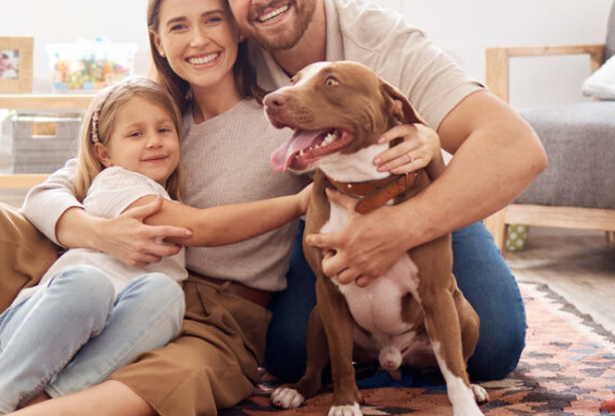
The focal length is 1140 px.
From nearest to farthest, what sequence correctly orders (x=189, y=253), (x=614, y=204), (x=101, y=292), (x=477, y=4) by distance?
(x=101, y=292), (x=189, y=253), (x=614, y=204), (x=477, y=4)

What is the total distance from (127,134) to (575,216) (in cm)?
178

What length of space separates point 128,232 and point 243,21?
45cm

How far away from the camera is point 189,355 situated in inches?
67.8

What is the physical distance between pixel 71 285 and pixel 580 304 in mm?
1658

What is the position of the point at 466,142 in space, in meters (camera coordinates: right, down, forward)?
(0.26, -0.11, 1.90)

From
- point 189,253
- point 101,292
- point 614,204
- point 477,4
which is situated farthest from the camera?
point 477,4

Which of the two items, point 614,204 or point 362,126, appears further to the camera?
point 614,204

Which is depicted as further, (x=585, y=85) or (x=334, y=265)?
(x=585, y=85)

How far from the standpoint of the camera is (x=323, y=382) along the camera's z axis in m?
2.12

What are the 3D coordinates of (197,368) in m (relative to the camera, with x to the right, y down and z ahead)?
(-0.16, 0.24, 1.71)

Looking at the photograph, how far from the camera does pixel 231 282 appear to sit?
2.01 metres

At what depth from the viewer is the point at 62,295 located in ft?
5.29

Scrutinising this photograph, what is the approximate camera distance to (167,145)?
1.93 meters

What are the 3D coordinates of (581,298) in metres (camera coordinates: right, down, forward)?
(0.70, 0.23, 2.99)

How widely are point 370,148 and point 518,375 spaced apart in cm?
68

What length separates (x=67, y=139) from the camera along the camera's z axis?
11.7 feet

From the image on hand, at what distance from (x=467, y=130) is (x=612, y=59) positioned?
1.93m

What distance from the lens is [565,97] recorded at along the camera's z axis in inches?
162

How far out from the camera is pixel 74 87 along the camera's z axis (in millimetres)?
3622

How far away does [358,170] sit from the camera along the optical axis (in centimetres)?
176

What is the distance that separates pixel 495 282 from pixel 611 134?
1265mm

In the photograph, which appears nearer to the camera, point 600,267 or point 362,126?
point 362,126
